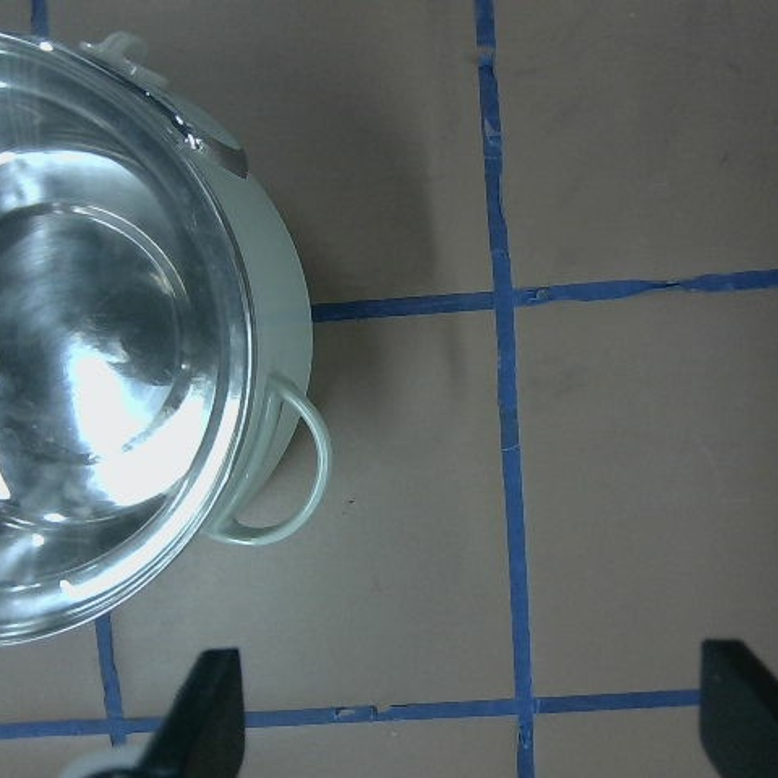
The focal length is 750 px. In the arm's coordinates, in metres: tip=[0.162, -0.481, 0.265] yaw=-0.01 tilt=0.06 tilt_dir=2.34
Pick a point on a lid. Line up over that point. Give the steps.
Lid: pixel (68, 324)
Going straight down, the gripper lands at: (453, 470)
Offset right in the picture ~ -0.193 m
Offset up in the picture ~ 0.083 m
Picture right, in the arm's axes = (cos(yaw), sin(yaw)) = (cos(-0.01), sin(-0.01)) = (1.000, -0.010)
Picture up, in the arm's axes = (-sin(yaw), cos(yaw)) = (0.010, 1.000)
Move = offset right * picture right + offset up * picture up = -0.193 * (1.000, -0.010) + 0.083 * (0.010, 1.000) = (-0.192, 0.085) m
Target = tip + move = (0.162, -0.481) + (-0.192, 0.085) = (-0.030, -0.396) m
Length of the move = sqrt((-0.192)**2 + 0.085**2) = 0.210 m
Lined up before the move (within 0.02 m)? 0.210 >= 0.02, so no
